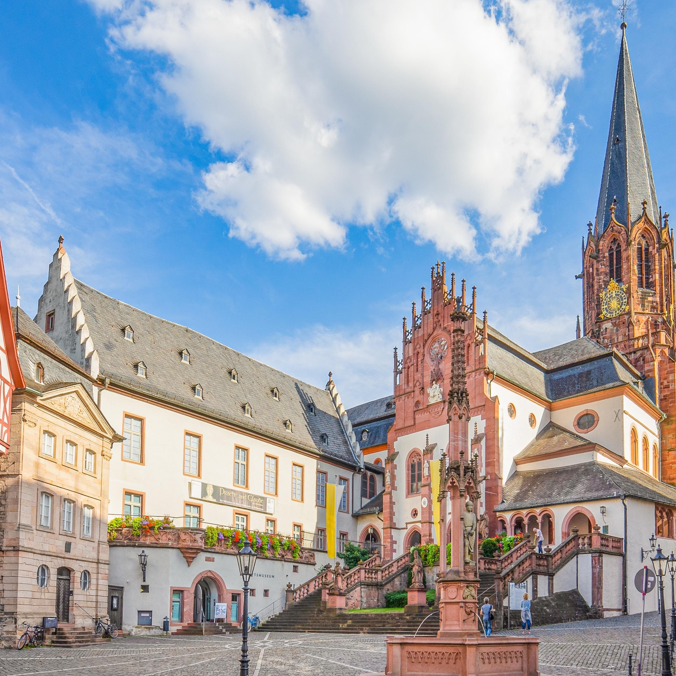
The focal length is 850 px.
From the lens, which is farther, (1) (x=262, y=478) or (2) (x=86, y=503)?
(1) (x=262, y=478)

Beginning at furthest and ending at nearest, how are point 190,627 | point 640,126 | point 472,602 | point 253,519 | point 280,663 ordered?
point 640,126
point 253,519
point 190,627
point 280,663
point 472,602

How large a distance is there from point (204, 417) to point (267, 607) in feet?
31.4

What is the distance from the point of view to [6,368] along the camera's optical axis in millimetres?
29421

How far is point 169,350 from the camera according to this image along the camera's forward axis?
43.9 metres

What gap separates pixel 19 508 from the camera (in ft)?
93.6

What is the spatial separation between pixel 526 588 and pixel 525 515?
30.5 feet

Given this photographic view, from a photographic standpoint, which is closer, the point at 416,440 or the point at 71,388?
the point at 71,388

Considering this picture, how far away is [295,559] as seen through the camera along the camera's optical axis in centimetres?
4208

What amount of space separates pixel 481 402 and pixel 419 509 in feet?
24.5

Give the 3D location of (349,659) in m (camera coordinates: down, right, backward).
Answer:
(8.54, 0.30, -22.59)

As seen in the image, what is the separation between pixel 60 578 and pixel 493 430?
24.2 metres

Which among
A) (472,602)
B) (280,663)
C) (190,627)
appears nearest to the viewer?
(472,602)

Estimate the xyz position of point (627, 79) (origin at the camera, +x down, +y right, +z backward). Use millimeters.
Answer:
(-21965, 24553, -72611)

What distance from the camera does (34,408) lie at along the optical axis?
1182 inches

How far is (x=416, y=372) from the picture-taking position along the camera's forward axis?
52.2 m

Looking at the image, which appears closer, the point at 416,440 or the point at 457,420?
the point at 457,420

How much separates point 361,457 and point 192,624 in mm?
21001

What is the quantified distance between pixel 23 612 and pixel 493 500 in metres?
25.0

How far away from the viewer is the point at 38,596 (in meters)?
28.9

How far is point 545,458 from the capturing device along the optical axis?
45.9 m

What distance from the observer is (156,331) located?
44084mm

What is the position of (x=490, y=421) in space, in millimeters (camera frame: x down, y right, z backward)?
(4533, 8250, -46198)
